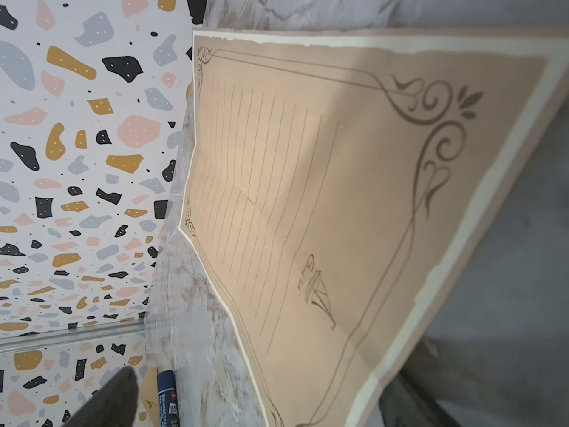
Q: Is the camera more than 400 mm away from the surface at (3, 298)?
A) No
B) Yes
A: B)
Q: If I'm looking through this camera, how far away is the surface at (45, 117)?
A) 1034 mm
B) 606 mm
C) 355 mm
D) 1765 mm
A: C)
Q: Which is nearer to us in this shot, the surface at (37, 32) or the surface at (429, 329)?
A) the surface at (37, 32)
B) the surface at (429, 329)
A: B)
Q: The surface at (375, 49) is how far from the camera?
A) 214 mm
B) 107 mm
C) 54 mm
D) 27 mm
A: B)
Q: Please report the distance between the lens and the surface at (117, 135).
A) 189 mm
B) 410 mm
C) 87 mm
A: B)
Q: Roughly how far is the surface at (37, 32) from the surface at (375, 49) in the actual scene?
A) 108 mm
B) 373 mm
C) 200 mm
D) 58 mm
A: B)
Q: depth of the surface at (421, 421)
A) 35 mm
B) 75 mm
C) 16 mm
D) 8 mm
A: B)
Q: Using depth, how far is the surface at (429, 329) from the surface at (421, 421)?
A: 23 mm.
